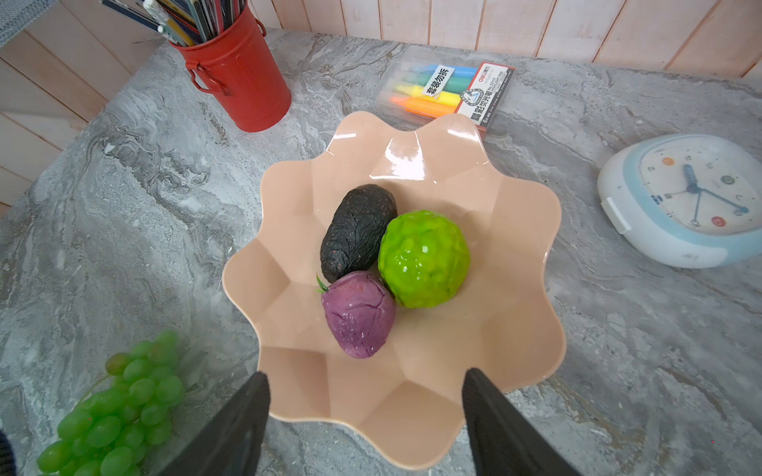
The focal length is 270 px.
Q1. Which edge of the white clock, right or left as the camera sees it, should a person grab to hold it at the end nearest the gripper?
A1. left

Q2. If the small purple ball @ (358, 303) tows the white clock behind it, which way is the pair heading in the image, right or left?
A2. left

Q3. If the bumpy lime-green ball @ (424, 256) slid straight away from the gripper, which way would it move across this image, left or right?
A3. right

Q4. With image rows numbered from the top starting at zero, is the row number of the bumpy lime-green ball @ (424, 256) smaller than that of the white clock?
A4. no

